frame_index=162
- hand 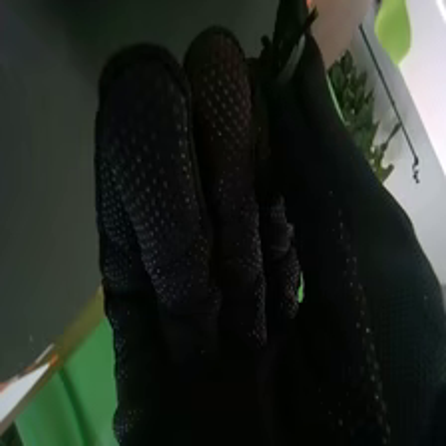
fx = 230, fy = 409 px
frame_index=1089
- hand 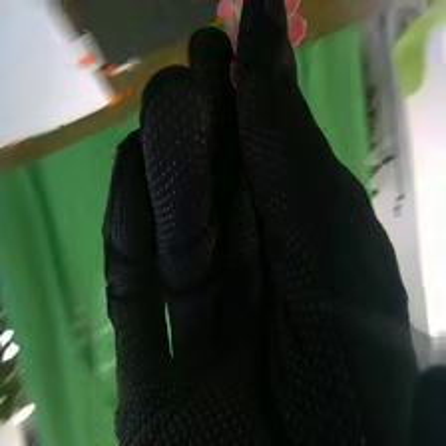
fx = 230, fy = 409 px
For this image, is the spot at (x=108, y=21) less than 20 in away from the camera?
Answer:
Yes.
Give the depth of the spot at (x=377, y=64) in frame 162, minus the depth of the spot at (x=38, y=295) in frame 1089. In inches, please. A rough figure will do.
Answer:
44
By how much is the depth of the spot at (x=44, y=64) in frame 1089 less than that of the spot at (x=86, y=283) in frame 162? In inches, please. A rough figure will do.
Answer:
3
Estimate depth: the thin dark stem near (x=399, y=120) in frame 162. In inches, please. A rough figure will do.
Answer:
87
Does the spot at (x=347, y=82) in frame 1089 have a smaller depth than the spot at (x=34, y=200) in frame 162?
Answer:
No.
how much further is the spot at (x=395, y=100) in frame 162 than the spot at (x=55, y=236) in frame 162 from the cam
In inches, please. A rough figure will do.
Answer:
79
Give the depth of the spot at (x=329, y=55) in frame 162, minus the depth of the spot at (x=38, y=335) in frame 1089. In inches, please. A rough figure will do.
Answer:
-26
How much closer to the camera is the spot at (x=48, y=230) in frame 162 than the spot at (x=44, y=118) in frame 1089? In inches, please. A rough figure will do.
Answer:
4
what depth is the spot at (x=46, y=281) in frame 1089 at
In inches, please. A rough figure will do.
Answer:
44
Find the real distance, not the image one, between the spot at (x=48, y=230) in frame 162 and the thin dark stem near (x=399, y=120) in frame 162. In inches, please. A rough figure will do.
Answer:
111
